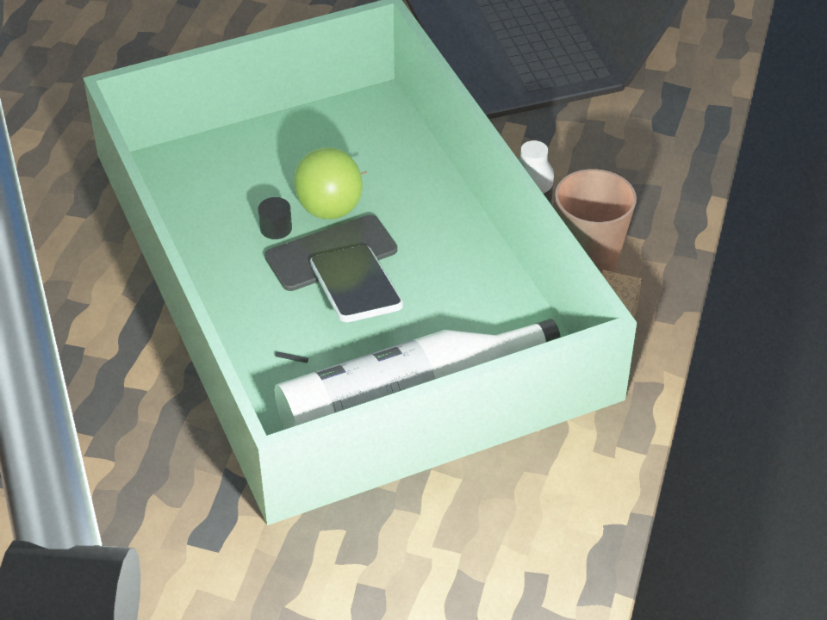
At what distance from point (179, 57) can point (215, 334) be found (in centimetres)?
45.1

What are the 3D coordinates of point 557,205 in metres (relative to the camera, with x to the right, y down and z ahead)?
(0.156, -0.113, 1.730)

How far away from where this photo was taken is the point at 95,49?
209.3cm

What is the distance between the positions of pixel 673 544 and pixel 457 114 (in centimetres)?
85.4

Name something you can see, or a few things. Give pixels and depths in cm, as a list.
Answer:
- phone (331,239): 183.2 cm

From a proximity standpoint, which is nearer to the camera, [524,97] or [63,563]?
[63,563]

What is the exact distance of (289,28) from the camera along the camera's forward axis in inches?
75.80

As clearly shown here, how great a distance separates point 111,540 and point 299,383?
23.8 centimetres

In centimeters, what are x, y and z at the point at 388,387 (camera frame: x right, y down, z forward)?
(-2.5, 7.7, 160.1)

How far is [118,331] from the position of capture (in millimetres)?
1750

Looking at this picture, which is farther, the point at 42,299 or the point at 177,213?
the point at 177,213

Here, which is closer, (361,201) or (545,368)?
(545,368)

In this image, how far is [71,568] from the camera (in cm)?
102.0

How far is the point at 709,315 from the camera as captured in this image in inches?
106.90

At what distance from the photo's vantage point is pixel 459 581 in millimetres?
1527

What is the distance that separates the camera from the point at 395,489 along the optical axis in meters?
1.602

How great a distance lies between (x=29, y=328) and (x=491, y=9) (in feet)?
3.753

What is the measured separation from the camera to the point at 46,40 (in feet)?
6.912
